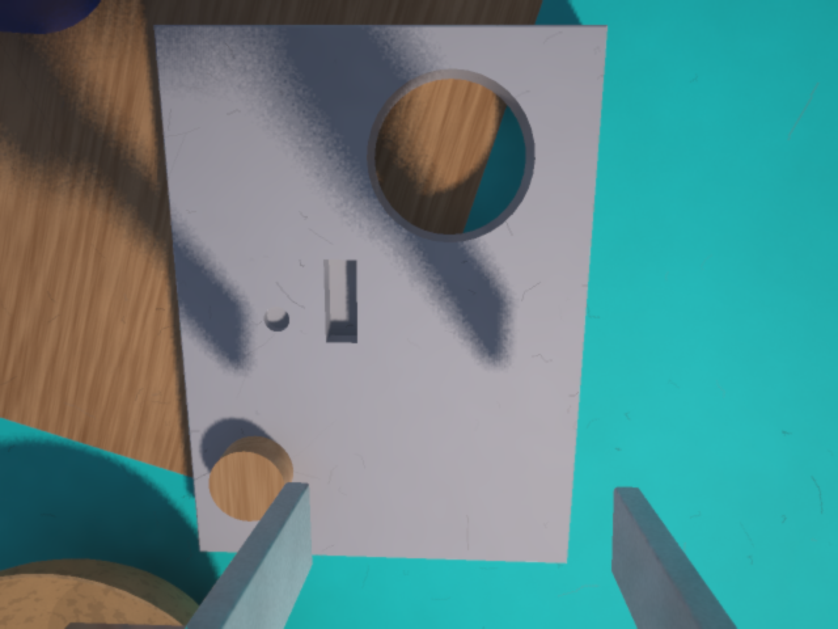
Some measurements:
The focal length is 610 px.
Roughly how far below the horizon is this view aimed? roughly 76°
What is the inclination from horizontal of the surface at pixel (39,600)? roughly 41°
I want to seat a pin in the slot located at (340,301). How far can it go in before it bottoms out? roughly 0.8 cm
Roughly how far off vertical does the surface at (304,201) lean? roughly 90°
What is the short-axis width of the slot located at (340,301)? roughly 1.0 cm
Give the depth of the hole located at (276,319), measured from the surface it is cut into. roughly 0.4 cm
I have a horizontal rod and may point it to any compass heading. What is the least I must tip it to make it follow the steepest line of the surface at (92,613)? roughly 0°
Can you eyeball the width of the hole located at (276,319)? roughly 0.8 cm
